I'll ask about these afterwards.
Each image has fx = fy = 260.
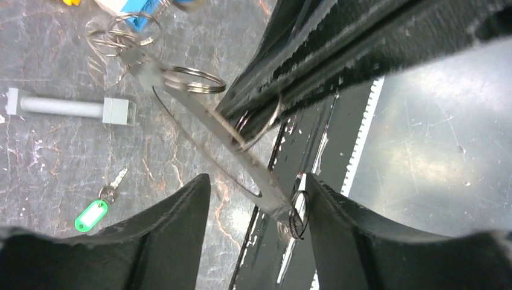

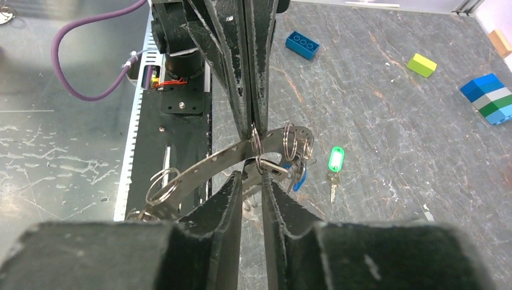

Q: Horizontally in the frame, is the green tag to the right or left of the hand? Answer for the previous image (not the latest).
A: Left
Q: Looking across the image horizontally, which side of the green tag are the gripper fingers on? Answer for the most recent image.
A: Left
